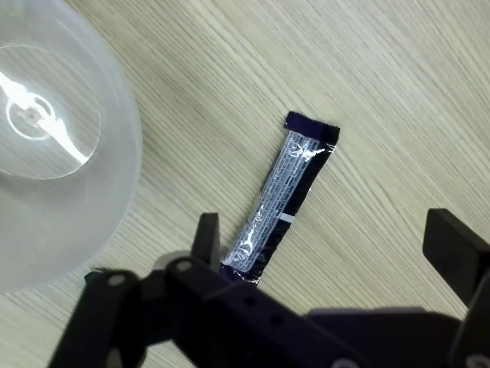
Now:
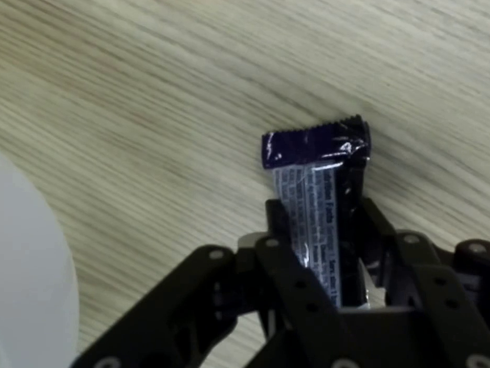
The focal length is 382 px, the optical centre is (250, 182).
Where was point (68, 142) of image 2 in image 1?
[138, 73]
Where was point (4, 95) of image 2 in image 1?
[106, 29]
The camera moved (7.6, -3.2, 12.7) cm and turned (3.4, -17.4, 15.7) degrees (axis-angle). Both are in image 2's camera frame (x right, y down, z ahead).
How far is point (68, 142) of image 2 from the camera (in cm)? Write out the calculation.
Same point in image 1: (138, 73)
Lens distortion: small
With the camera's turn undone = (138, 73) rotated by (-3.4, 17.4, -15.7) degrees = (236, 119)
Shift in x = 236 - 68 = 168 px
Pixels from centre = 236 - 250 = -14 px
Depth = (focal length * move right - pixels from centre * move ahead) / shift = (382 * 7.6 - (-14) * 12.7) / 168 = (2903.2 - (-177.8)) / 168 = 3081 / 168 = 18.3 cm
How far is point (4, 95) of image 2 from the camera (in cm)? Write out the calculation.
Same point in image 1: (106, 29)
Lens distortion: small
With the camera's turn undone = (106, 29) rotated by (-3.4, 17.4, -15.7) degrees = (199, 90)
Shift in x = 199 - 4 = 195 px
Pixels from centre = 199 - 250 = -51 px
Depth = (focal length * move right - pixels from centre * move ahead) / shift = (382 * 7.6 - (-51) * 12.7) / 195 = (2903.2 - (-647.7)) / 195 = 3550.9 / 195 = 18.2 cm
